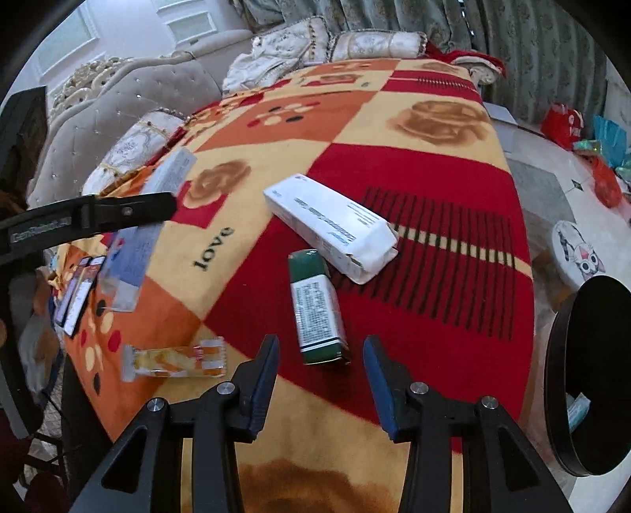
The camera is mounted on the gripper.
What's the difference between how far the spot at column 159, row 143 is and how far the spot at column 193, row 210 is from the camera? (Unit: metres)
0.535 meters

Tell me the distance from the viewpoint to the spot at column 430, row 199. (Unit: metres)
0.195 meters

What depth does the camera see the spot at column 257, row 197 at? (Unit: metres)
0.252 meters

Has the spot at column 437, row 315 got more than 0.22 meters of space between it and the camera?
no

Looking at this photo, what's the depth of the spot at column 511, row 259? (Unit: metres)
0.145 meters

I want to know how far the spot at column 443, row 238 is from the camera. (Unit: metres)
0.171 meters

